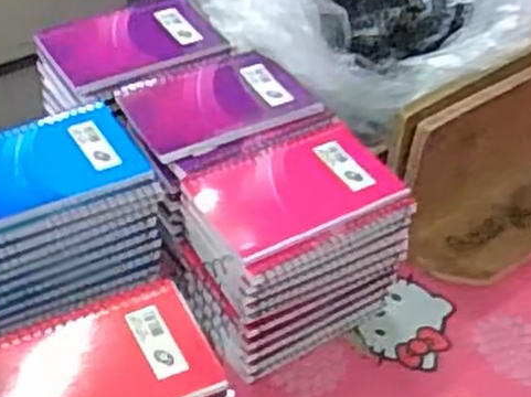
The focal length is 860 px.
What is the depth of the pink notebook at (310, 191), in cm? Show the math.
Edge pixels: (189, 243), (378, 157)
Physical size ≈ 14.0 cm
Apparent size = √((378 - 189)² + (243 - 157)²) = 208 px
Depth = focal length × physical size / apparent size = 860 × 14.0 / 208 = 57.9 cm
